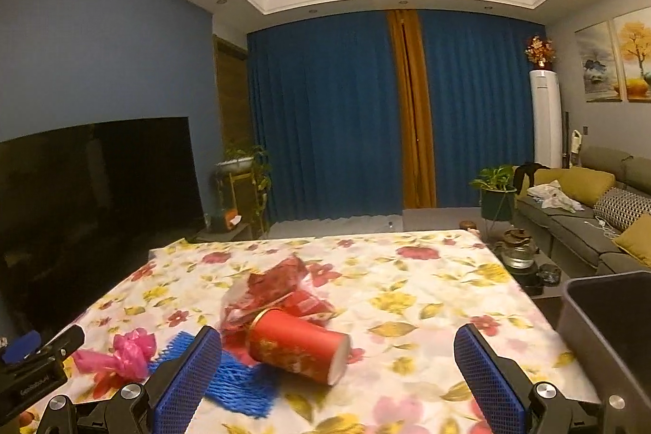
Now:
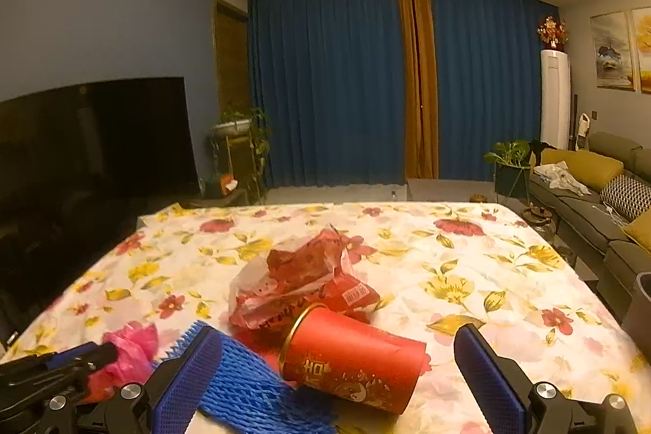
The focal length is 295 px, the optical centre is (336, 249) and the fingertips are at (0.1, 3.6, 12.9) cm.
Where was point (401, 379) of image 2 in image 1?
[324, 355]
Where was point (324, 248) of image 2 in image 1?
[286, 272]
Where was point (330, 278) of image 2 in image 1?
[291, 293]
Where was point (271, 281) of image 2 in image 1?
[250, 296]
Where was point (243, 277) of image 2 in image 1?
[230, 293]
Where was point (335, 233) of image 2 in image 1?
[296, 260]
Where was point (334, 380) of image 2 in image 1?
[279, 354]
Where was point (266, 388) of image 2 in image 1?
[231, 367]
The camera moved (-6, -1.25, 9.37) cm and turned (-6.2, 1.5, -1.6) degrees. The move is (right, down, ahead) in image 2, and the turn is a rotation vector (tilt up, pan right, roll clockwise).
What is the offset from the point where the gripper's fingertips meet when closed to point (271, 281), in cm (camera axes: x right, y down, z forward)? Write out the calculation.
Same point in image 1: (250, 296)
Lens distortion: too large to triangulate
Estimated depth ~ 26.3 cm
Right of the camera = (x - centre x) * depth / focal length = (271 - 336) * 26.3 / 295 = -5.8 cm
Down from the camera = (y - centre y) * depth / focal length = (281 - 249) * 26.3 / 295 = 2.9 cm
From the fingertips = (right, down, depth) - fingertips = (-5.8, 2.9, 26.3) - (0.1, 3.6, 12.9) = (-5.9, -0.7, 13.4) cm
Between the fingers? no
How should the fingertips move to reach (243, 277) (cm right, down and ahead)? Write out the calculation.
Same point in image 1: (230, 293)
Lens distortion: too large to triangulate
Estimated depth ~ 27.2 cm
Right of the camera ~ -9.0 cm
Down from the camera ~ 2.6 cm
From the fingertips = (right, down, depth) - fingertips = (-9.0, 2.6, 27.2) - (0.1, 3.6, 12.9) = (-9.1, -1.0, 14.3) cm
Between the fingers? no
